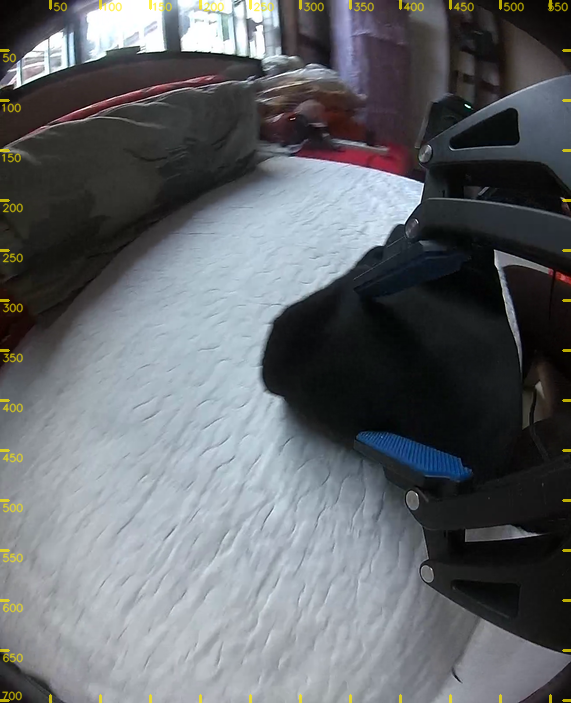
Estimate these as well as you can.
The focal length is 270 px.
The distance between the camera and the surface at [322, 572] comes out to 118 millimetres.
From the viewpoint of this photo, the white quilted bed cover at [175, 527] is 129 millimetres away.
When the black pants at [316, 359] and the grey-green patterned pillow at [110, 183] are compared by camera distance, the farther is the grey-green patterned pillow.
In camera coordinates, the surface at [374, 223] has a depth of 345 millimetres.
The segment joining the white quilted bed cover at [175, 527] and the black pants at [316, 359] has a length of 132 millimetres.
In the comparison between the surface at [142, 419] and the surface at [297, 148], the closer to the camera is the surface at [142, 419].
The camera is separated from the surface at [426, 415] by 132 millimetres.
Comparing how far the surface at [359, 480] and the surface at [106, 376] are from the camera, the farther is the surface at [106, 376].
